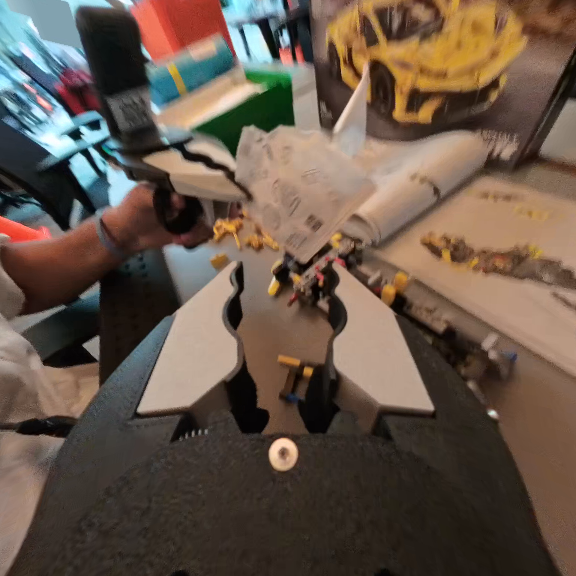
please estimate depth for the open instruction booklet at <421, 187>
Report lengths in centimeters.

28.7 cm.

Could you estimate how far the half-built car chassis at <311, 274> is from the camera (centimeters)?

26.7 cm.

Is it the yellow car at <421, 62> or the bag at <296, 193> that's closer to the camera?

The bag.

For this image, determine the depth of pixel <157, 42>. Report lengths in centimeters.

108.4 cm.

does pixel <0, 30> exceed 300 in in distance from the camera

No.

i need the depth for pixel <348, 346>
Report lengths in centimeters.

7.9 cm.

